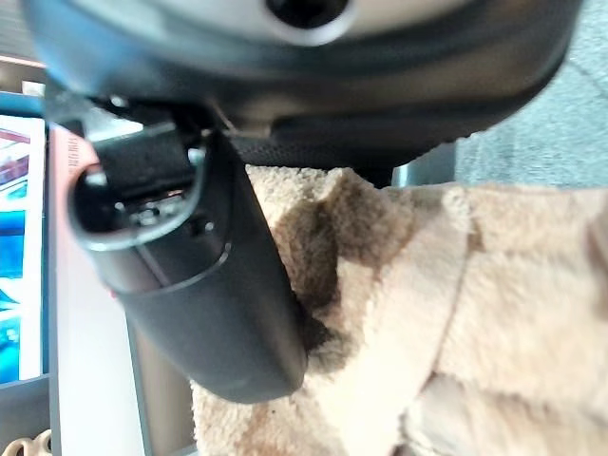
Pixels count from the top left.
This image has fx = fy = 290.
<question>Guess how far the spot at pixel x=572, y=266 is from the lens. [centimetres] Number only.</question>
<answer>8.8</answer>
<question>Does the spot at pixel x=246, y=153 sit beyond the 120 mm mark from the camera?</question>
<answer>no</answer>
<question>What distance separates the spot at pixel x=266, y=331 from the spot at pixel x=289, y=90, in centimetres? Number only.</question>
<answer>5.7</answer>
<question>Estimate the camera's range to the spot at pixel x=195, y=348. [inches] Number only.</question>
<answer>2.9</answer>
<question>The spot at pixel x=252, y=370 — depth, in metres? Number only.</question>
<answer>0.076</answer>
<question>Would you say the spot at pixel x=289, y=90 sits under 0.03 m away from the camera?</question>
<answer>no</answer>
